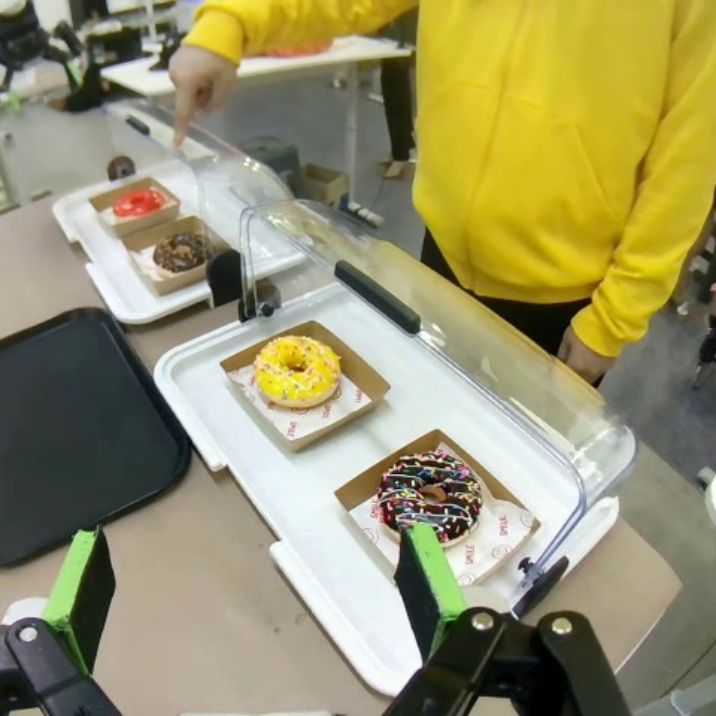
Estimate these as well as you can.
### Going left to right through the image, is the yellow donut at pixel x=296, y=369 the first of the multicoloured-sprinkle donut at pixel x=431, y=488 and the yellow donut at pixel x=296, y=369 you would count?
Yes.

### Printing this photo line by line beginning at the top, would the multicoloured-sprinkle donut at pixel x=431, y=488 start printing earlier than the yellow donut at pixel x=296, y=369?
No.

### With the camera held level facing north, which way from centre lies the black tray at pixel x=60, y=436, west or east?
West.

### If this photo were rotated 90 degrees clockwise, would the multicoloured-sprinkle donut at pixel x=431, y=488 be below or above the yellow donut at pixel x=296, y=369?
Below.

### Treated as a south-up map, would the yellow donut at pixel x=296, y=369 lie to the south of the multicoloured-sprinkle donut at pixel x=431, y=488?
Yes.

